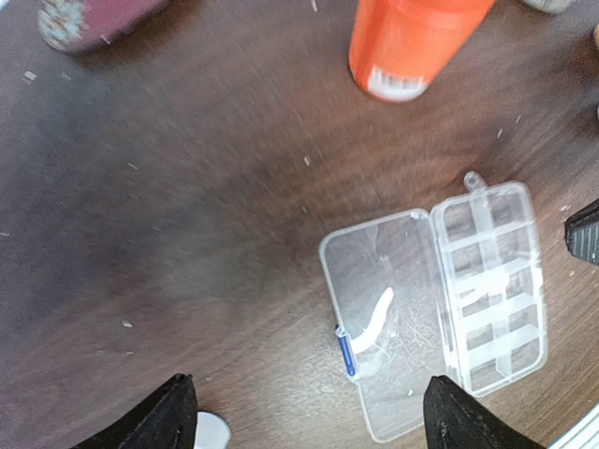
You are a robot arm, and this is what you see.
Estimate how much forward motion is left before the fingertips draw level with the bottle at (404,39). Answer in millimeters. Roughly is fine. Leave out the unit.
71
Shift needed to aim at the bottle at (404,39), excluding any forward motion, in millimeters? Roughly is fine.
right 39, up 115
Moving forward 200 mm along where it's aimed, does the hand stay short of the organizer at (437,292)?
no
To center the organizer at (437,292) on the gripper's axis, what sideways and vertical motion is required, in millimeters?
right 78, down 20
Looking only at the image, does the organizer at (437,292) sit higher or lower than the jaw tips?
higher
